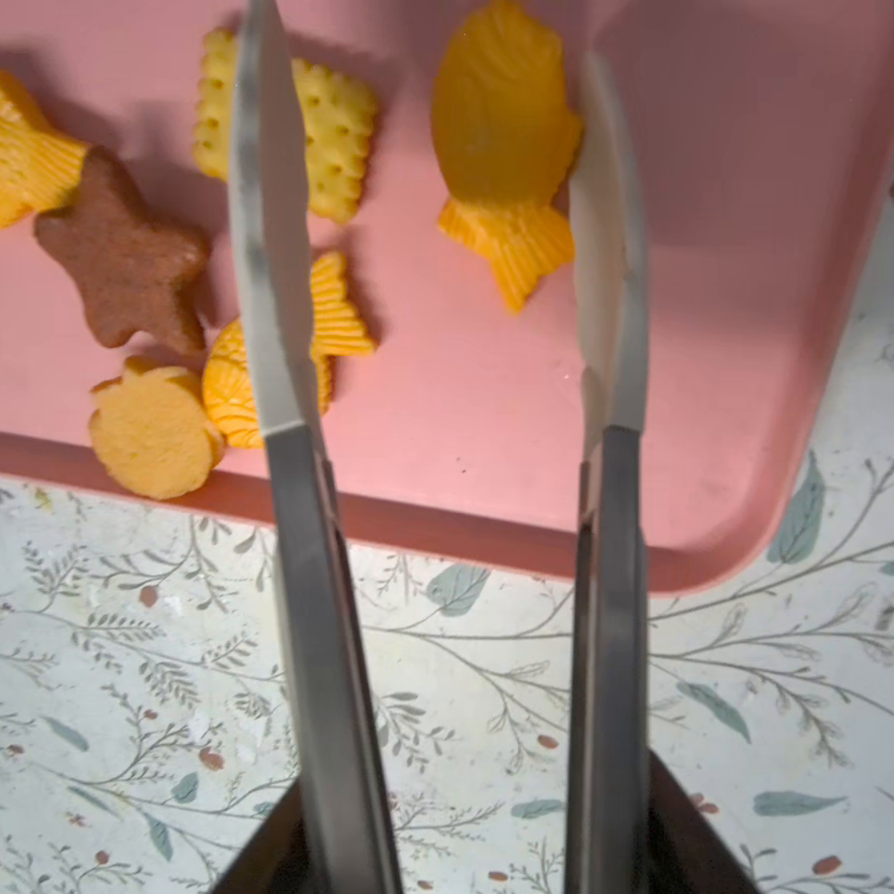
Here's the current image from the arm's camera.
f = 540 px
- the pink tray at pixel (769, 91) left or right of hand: right
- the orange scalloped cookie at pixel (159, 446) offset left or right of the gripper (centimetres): left: 10.7
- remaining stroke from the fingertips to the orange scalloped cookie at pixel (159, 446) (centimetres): 9.3
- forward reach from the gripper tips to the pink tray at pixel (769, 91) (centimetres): 9.1
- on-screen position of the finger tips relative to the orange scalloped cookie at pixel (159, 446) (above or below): below
